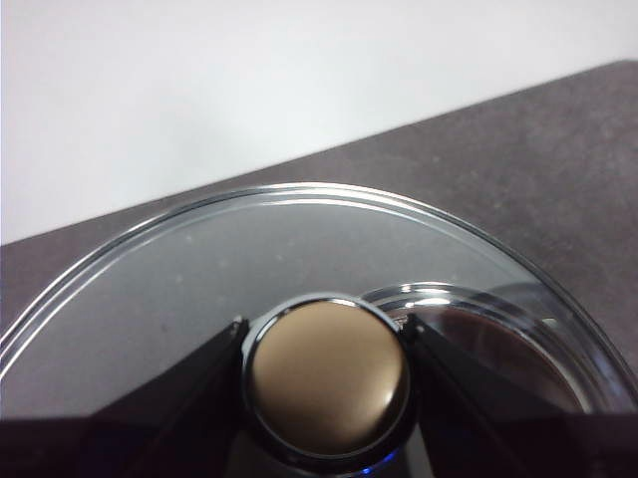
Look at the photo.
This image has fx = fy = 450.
Q1. Point (479, 34) to the knob located at (328, 382), how far, in cm? Tell me briefly.
A1. About 87.8cm.

Q2. Please verify whether the lens is less than 4cm from the knob located at (328, 382). (Y/N)
A2. N

Q3. How far back from the lens is point (164, 357), in cm? Answer in a sentence.
A3. I'd say 20.3cm.

Q4. If I'm looking through this camera, how far away is point (535, 66), in cm? Tell me briefly.
A4. Roughly 92.3cm.

Q5. closest to cam between point (322, 360) and point (63, 294)? Tell me briefly.
A5. Point (322, 360), by the look of it.

Q6. Looking at this photo, what's the depth of point (97, 275), in cm? Answer in a sentence.
A6. Its depth is about 18.2cm.

Q7. Range to point (479, 34), in cm? Tell me briefly.
A7. Depth: 82.7cm.

